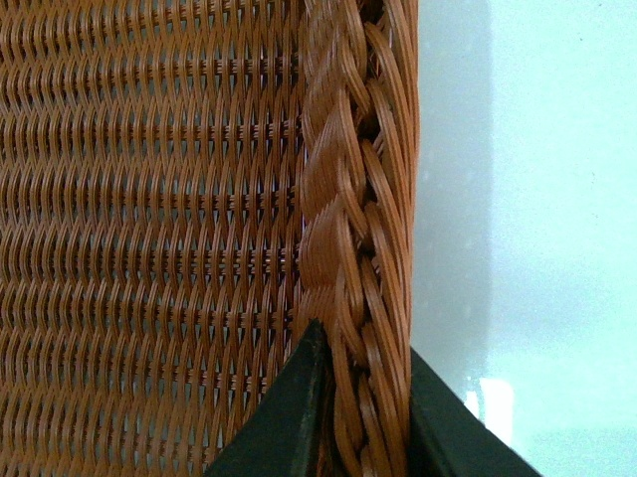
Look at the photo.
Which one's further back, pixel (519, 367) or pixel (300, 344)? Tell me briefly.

Pixel (519, 367), by depth.

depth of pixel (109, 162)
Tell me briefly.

The camera is 15.9 cm from pixel (109, 162).

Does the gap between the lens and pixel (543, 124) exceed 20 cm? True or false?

False.

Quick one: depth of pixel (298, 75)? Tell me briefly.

14.6 cm.

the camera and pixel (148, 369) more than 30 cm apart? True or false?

False.

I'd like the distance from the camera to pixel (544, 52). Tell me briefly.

14.3 cm.

